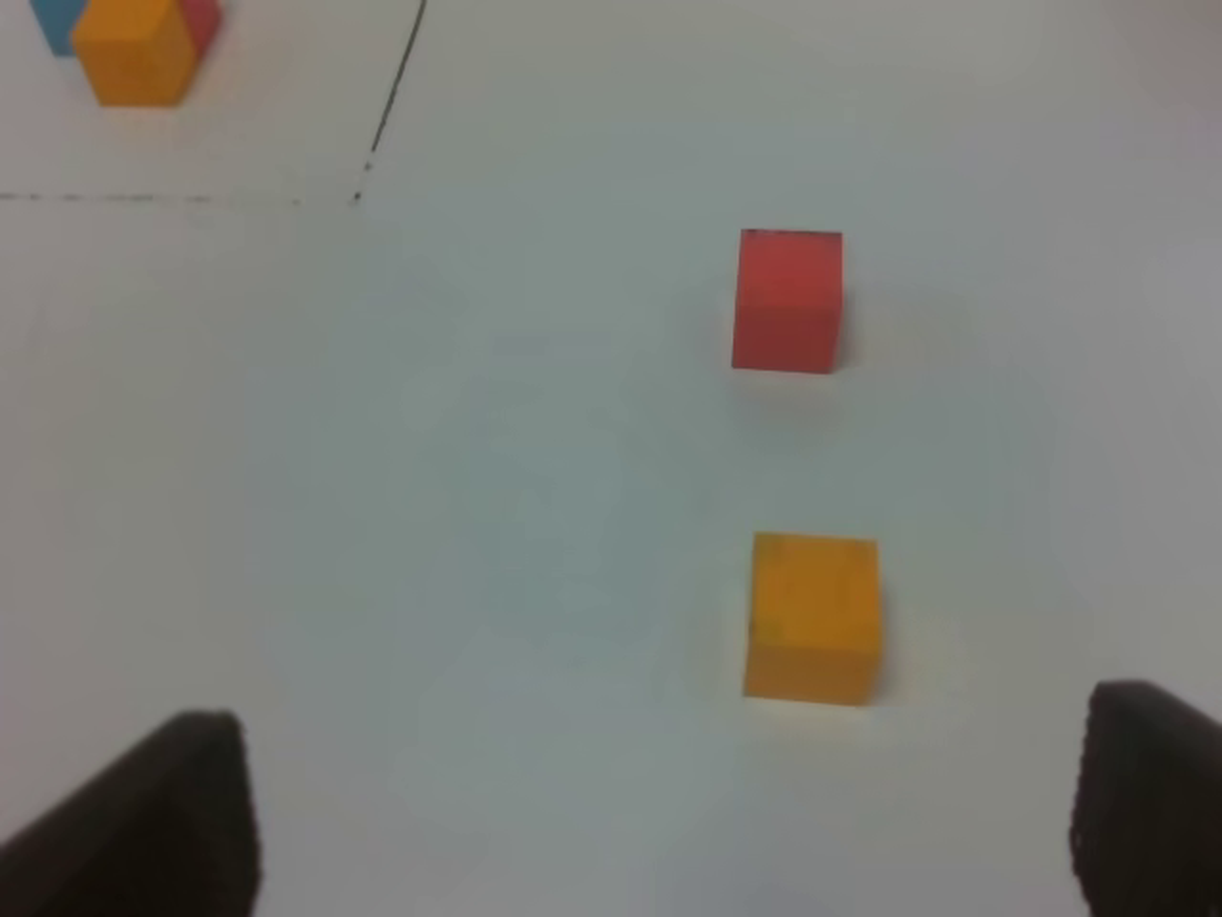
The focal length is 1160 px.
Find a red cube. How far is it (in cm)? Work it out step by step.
Position in the image: (787, 298)
Endpoints: (785, 372), (794, 232)
Span in the image = √((794 − 785)² + (372 − 232)²) = 140 px
Physical span ≈ 5.4 cm
Depth = focal length × physical span ÷ span in the image = 1160 × 5.4 ÷ 140 = 44.7 cm
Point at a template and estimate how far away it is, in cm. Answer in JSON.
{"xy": [287, 115], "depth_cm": 57.1}
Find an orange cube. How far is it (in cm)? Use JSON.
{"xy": [816, 616], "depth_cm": 35.7}
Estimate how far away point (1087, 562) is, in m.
0.411
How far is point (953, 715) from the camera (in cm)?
37.5
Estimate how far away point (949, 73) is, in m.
0.596
